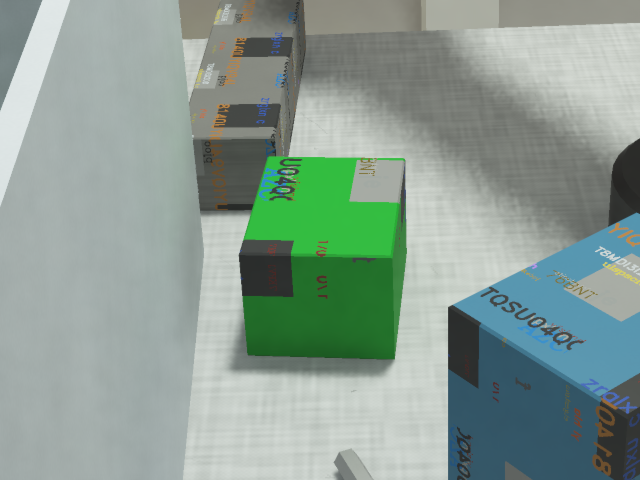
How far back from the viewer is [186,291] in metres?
0.57

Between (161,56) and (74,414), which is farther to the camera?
(161,56)

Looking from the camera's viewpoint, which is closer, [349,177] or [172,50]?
[172,50]

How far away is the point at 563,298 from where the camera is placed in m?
0.40

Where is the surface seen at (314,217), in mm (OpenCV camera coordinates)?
(-2, -9, 584)

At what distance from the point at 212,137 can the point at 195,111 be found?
2.9 cm

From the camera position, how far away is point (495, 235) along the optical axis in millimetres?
660

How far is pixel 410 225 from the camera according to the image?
671mm

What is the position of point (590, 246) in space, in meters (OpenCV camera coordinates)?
(0.077, 0.002, 0.417)

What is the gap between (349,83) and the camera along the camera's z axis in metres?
0.80

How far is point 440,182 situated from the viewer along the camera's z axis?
0.70m

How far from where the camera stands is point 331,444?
0.54m

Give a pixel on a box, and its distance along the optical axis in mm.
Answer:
[245,98], 704 mm

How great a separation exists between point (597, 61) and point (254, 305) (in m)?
0.32

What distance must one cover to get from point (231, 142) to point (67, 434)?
37.2cm

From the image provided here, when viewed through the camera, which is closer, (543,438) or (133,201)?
(543,438)

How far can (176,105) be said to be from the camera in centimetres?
56.8

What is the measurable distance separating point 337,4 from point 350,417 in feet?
6.89
